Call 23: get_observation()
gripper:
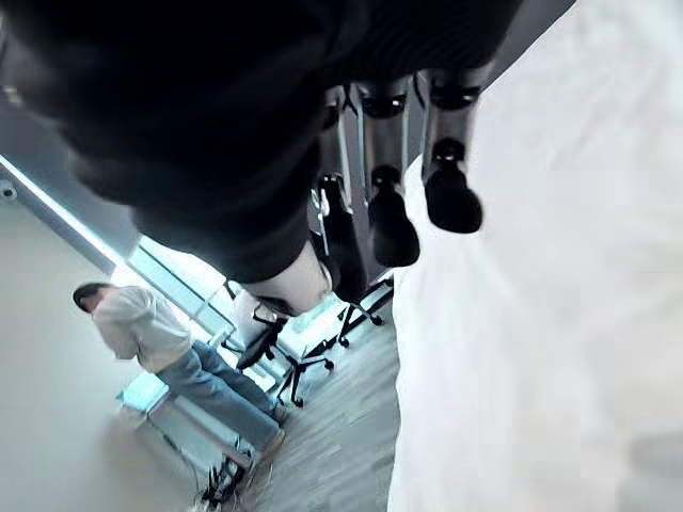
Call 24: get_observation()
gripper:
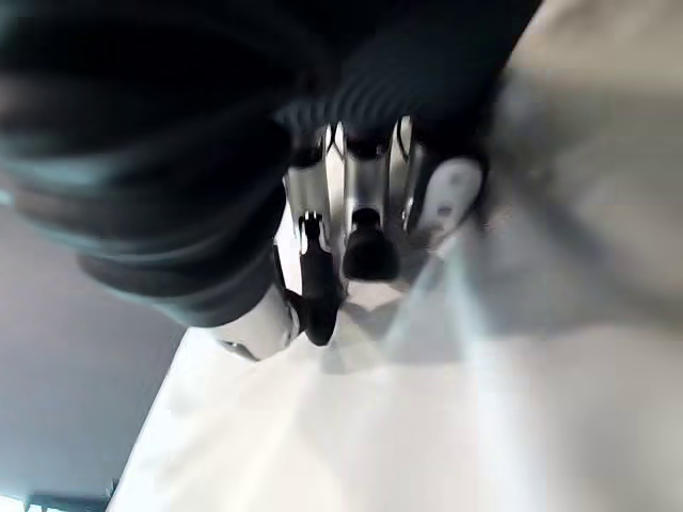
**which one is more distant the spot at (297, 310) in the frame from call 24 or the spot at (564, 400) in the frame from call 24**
The spot at (297, 310) in the frame from call 24.

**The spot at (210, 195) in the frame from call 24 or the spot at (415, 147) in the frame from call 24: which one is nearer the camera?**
The spot at (210, 195) in the frame from call 24.

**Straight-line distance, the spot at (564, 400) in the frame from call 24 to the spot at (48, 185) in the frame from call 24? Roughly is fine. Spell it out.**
One hundred thirty-eight millimetres.

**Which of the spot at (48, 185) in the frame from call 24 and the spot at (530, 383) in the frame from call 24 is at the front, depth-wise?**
The spot at (48, 185) in the frame from call 24.

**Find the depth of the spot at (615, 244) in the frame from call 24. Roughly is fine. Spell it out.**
One hundred nine millimetres.

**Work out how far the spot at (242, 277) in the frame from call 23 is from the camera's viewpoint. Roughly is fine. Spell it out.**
One hundred five millimetres.

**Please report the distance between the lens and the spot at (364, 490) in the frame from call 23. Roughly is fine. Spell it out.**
One thousand one hundred eleven millimetres.

